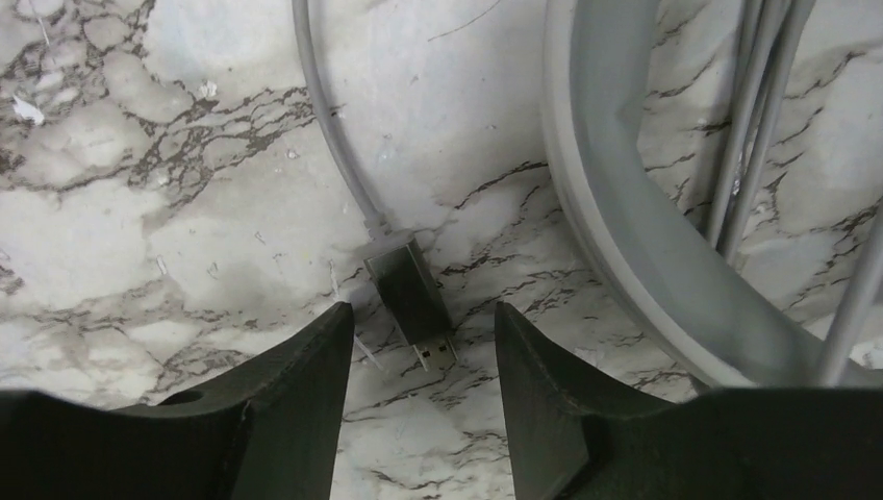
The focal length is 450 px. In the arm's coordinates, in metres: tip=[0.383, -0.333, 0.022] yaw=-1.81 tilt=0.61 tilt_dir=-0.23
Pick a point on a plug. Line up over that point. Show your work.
Plug: pixel (397, 265)
Going straight down, the gripper lands at: (423, 312)
Error right in the image ≈ -0.008 m
Error up in the image ≈ 0.017 m
Image right, in the arm's axes = (cos(yaw), sin(yaw)) = (cos(-1.81), sin(-1.81)) = (-0.237, -0.972)
Image up, in the arm's axes = (-sin(yaw), cos(yaw)) = (0.972, -0.237)
Move = error right * image right + error up * image up = -0.008 * (-0.237, -0.972) + 0.017 * (0.972, -0.237) = (0.018, 0.004) m
Goal = tip + move = (0.383, -0.333) + (0.018, 0.004) = (0.401, -0.329) m
Distance to move = sqrt(0.018^2 + 0.004^2) = 0.018 m
Lined up to begin with (within 0.02 m)? 0.018 < 0.02, so yes
